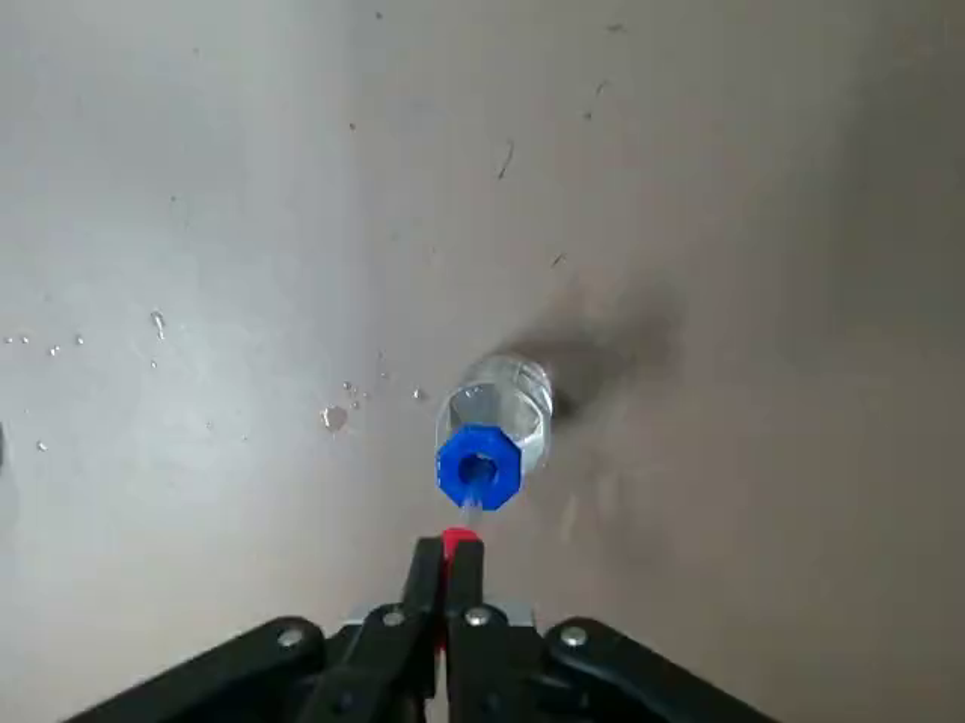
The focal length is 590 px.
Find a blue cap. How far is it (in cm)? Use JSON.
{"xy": [480, 463], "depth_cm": 24.3}
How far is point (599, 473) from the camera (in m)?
0.345
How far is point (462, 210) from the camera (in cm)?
31.8
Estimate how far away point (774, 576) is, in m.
0.347
